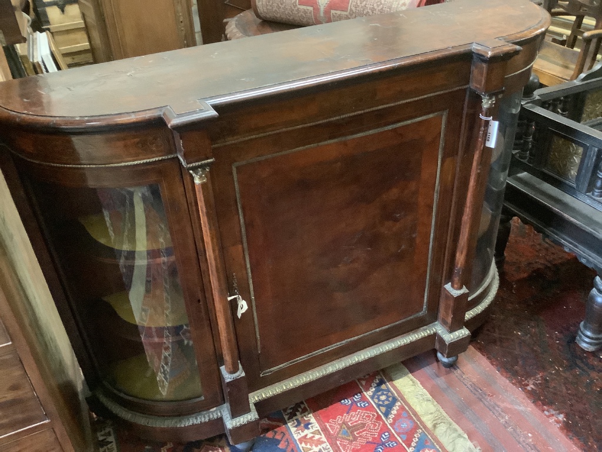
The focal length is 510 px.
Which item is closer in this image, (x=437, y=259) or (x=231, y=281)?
(x=231, y=281)

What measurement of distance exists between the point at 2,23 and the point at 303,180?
70cm

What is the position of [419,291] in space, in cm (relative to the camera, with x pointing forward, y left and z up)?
(133, -31, -17)

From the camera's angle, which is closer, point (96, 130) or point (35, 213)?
point (96, 130)

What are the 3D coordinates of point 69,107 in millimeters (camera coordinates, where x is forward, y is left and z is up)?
(865, 394, 202)

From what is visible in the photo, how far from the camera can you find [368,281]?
1.24 meters

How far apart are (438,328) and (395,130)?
24.0 inches

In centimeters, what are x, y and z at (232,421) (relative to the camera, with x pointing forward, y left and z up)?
(117, 16, -45)

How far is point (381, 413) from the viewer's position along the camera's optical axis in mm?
1345

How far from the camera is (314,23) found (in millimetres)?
1715

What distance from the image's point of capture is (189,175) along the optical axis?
3.02 feet

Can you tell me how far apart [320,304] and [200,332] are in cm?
29

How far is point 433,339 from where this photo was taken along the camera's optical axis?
1.41 m

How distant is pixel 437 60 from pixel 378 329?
680 millimetres

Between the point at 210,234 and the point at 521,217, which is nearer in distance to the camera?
the point at 210,234

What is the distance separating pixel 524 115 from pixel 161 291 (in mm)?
1188

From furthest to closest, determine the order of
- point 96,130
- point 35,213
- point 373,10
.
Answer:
point 373,10 > point 35,213 > point 96,130

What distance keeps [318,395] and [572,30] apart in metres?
2.41

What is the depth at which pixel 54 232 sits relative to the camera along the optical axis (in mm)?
1034

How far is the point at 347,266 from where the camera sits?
119 cm

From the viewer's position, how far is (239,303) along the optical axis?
3.52 feet

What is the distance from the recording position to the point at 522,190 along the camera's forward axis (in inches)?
60.4

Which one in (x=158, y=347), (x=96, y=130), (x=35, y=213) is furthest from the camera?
(x=158, y=347)
